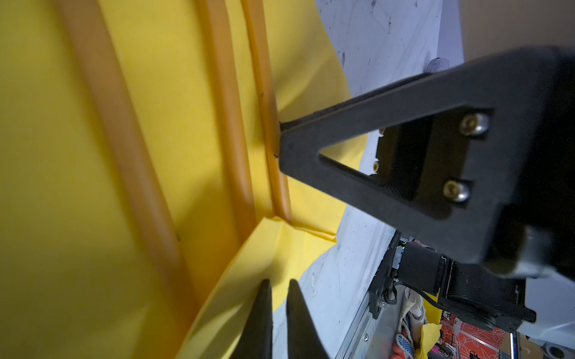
- Tell which is farther away: point x=281, y=12 or point x=381, y=144. Tell me briefly.
- Point x=381, y=144 is more distant.
- Guess how far point x=278, y=106 is from the lens. (Unit: mm) Tell me briefly.
- Point x=278, y=106 sits about 94 mm away.
- Point x=387, y=220: less than 35 mm from camera?
- no
- how far point x=387, y=220 from point x=244, y=309
(Unit: mm) Tell me briefly.
- I get 68 mm.
- From where this photo was taken, how far away is point x=244, y=309? (Unit: mm) Tell me briefly.
- About 83 mm.
